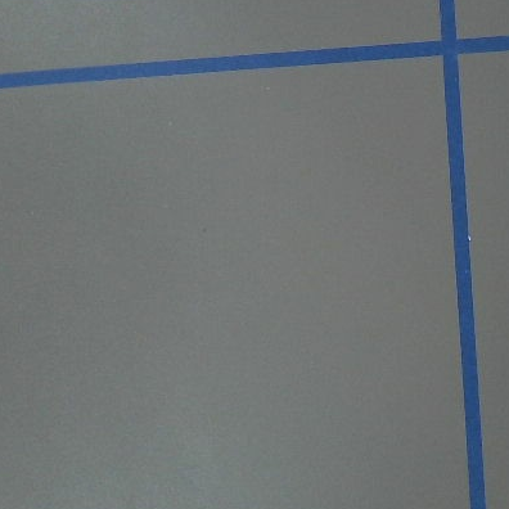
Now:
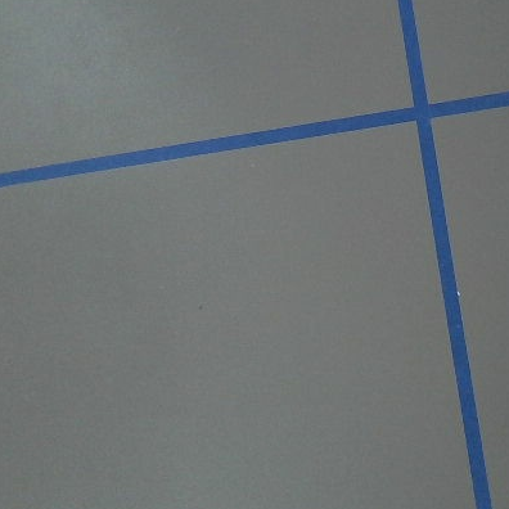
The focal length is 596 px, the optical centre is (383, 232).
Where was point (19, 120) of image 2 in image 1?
[25, 19]
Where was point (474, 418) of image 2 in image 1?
[474, 364]
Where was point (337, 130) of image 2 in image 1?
[359, 58]
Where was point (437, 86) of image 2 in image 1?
[467, 21]
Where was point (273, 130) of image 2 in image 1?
[291, 52]
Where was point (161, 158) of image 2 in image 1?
[172, 72]
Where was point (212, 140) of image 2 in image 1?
[227, 58]
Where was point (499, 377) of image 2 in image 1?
[502, 325]
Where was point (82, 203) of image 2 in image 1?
[88, 113]
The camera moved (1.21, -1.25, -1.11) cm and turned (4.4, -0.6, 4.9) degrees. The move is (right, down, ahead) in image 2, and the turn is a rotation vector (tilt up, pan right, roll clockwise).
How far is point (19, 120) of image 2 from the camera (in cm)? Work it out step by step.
In image 1: (25, 19)
Lens distortion: small
Corrected for the turn = (25, 19) rotated by (-4.4, 0.6, -4.9) degrees = (27, 100)
Disparity in y = 100 − 120 = -20 px
Pixels from centre = 100 − 232 = -132 px
Depth = (focal length × move down − pixels from centre × move ahead) ÷ disparity = (596 × (-1.25) − (-132) × (-1.11)) ÷ (-20) = (-745 − 146.52) ÷ (-20) = -891.52 ÷ (-20) = 44.6 cm
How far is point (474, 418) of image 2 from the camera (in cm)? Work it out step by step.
In image 1: (474, 364)
Lens distortion: small
Corrected for the turn = (474, 364) rotated by (-4.4, 0.6, -4.9) degrees = (495, 404)
Disparity in x = 495 − 474 = 21 px
Pixels from centre = 495 − 383 = 112 px
Depth = (focal length × move right − pixels from centre × move ahead) ÷ disparity = (596 × 1.21 − 112 × (-1.11)) ÷ 21 = (721.16 − (-124.32)) ÷ 21 = 845.48 ÷ 21 = 40.3 cm
